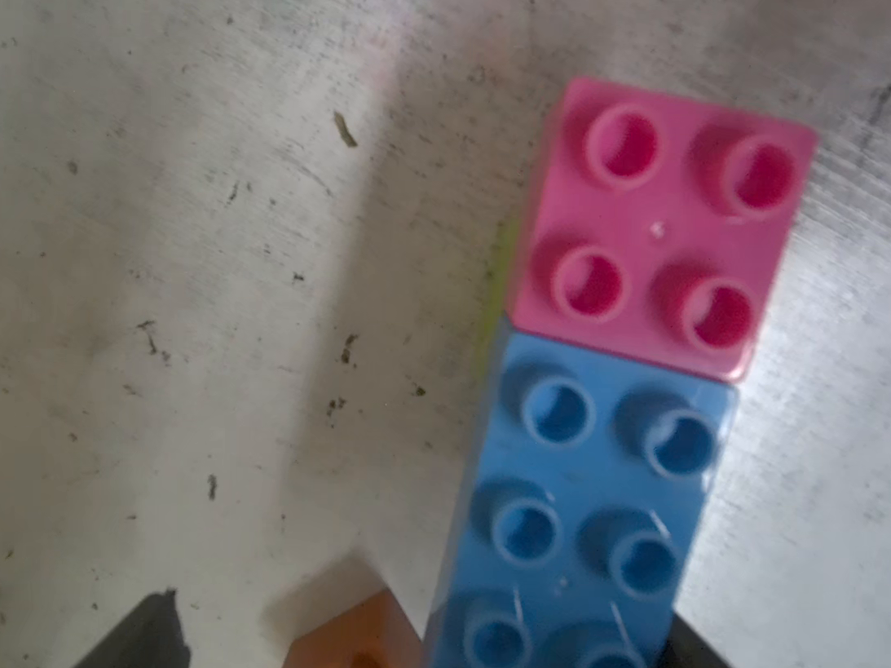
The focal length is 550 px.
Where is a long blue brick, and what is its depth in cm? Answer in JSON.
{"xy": [579, 546], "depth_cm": 7.7}
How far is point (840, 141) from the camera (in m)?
0.119
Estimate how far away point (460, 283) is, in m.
0.131
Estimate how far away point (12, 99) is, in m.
0.135
